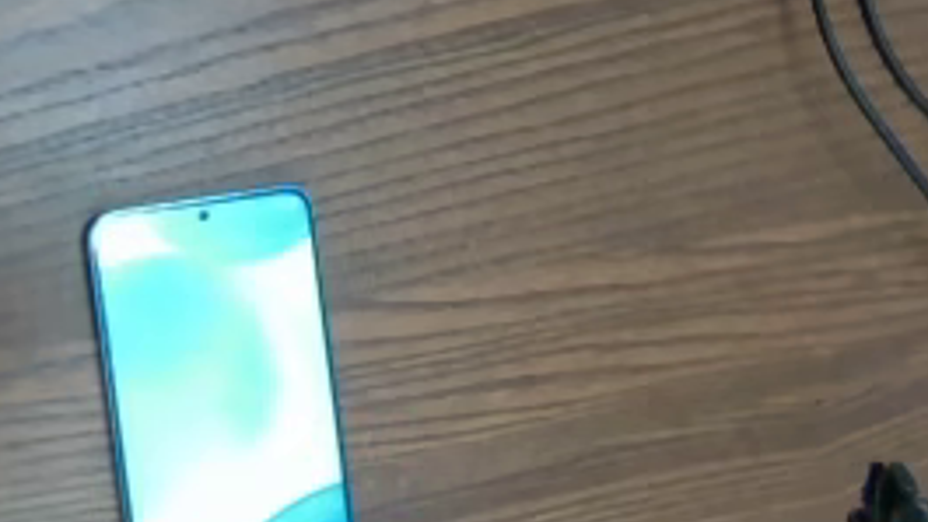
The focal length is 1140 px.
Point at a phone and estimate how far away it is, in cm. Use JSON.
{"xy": [208, 264], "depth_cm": 36.9}
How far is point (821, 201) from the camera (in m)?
0.472
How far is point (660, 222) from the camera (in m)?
0.443
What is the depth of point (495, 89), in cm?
41.9
